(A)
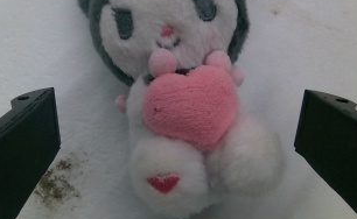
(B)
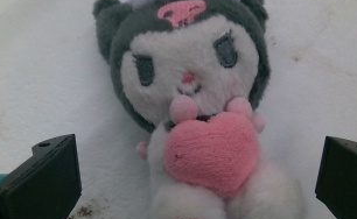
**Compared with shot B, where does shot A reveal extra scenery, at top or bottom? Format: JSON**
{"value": "bottom"}

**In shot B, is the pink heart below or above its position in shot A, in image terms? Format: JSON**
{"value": "below"}

